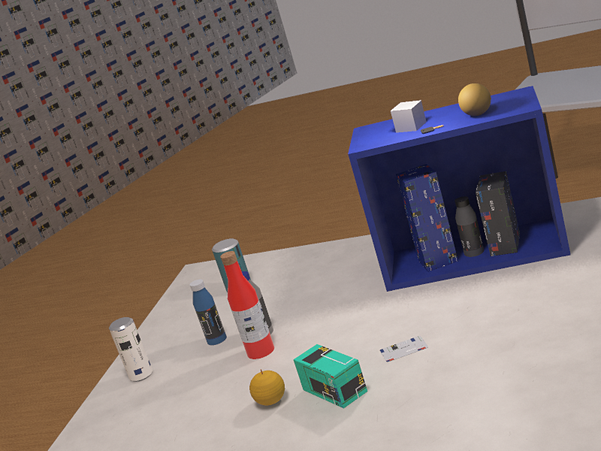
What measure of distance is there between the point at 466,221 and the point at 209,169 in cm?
367.5

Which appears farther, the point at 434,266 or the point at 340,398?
the point at 434,266

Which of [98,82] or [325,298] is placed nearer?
[325,298]

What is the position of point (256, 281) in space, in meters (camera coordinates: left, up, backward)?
(0.108, -0.138, -2.350)

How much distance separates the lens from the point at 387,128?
6.783 feet

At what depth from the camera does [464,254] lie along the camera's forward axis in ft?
6.95

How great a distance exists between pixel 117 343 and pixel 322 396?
496 mm

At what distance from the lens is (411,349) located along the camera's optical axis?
6.050 ft

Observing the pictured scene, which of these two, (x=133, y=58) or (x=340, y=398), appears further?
(x=133, y=58)

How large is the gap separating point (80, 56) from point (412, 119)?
154.12 inches

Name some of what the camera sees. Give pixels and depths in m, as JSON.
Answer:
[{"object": "ball", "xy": [474, 99], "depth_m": 1.933}, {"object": "bottle", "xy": [468, 228], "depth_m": 2.077}]

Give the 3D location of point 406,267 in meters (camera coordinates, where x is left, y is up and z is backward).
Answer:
(-0.239, -0.094, -2.150)

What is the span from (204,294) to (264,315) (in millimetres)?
138

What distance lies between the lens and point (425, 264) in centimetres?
209.5

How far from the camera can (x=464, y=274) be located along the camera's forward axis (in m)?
2.06

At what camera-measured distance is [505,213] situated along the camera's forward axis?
202.8cm

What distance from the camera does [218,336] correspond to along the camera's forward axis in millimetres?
2093

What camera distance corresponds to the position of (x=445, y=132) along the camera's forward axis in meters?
1.94
